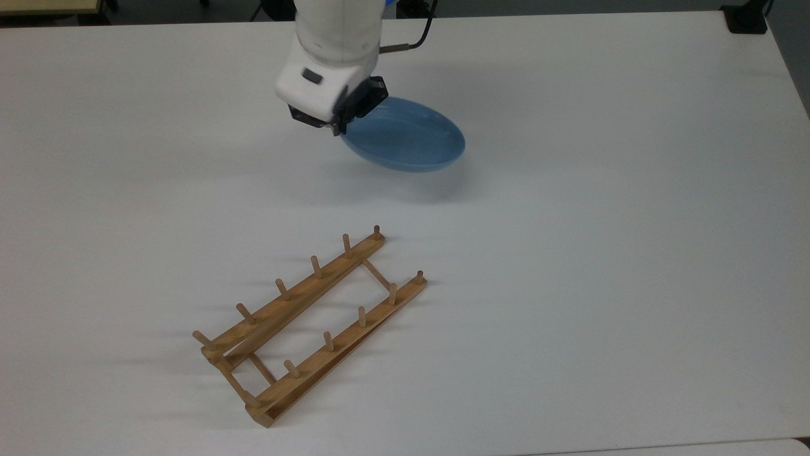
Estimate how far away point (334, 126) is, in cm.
76.6
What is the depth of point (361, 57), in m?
0.570
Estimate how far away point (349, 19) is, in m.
0.506
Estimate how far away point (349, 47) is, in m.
0.550
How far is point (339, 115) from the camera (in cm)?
76.6
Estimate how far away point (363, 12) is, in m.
0.504
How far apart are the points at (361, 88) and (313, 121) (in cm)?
10.9
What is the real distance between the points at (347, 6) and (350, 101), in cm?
17.6
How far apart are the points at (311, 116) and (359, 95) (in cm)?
8.9
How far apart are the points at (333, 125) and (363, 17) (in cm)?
25.3
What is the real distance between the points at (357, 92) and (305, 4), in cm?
15.6
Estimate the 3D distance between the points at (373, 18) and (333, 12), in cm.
4.5
